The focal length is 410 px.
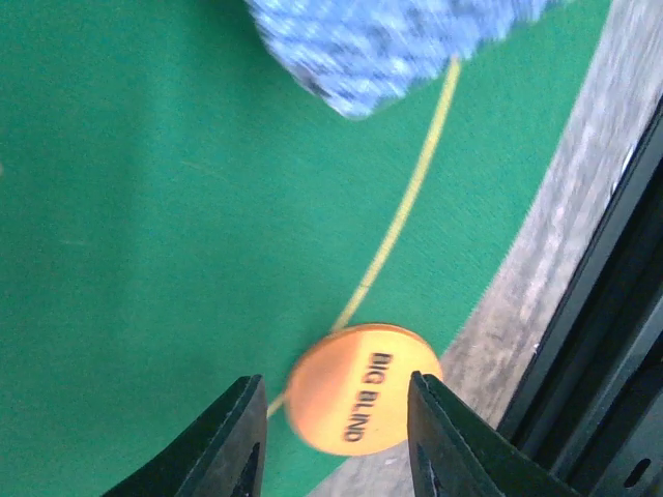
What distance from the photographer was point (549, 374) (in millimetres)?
146

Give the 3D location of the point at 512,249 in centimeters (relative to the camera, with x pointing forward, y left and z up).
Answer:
(12.2, -5.3, 0.1)

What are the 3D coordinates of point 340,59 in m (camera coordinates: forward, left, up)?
(0.065, -0.001, 0.031)

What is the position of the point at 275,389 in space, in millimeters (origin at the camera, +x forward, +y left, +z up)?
(125, 19, -42)

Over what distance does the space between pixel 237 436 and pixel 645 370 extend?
15.3 centimetres

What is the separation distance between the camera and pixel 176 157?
0.312ft

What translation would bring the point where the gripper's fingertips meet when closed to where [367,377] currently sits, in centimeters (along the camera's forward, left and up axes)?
(2.9, -0.9, -0.4)

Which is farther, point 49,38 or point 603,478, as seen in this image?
point 603,478

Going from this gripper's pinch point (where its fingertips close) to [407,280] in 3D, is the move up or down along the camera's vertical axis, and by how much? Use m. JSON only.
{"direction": "up", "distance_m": 0.027}

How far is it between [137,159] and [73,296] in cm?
4.0

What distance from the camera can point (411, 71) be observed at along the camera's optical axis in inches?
2.66

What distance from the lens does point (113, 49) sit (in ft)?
0.28

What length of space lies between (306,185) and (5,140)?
2.63 inches

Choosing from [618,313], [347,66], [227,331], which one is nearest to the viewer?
[347,66]

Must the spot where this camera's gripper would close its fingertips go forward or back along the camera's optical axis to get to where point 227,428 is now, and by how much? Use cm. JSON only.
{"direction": "back", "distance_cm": 2.6}

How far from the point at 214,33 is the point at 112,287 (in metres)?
0.07

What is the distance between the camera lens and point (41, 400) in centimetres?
11.2

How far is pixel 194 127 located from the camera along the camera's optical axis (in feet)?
0.31

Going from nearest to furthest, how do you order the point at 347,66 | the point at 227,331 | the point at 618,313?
1. the point at 347,66
2. the point at 227,331
3. the point at 618,313

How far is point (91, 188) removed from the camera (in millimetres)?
94

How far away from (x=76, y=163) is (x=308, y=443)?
0.11m

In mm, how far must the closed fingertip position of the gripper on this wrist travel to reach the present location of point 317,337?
27

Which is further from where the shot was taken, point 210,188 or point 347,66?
point 210,188

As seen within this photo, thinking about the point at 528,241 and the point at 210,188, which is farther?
the point at 528,241

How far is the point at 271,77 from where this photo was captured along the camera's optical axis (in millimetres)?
92

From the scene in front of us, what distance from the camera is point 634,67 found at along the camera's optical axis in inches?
4.24
